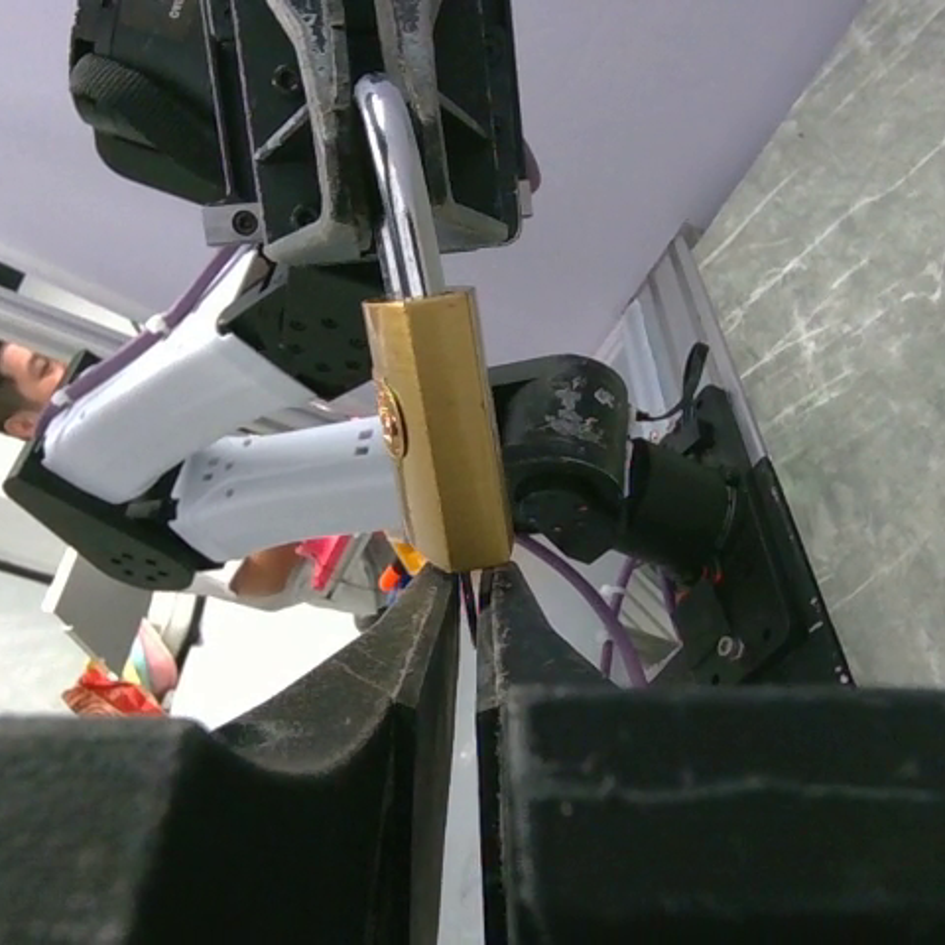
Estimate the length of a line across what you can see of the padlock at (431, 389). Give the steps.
Actual size ≈ 7.4 cm
Opposite edges: (379, 78), (462, 569)
Size in the image = √((462 - 379)² + (569 - 78)²) = 498 px
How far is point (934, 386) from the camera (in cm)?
37.3
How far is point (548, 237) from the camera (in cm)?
68.3
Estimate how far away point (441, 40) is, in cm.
18.9
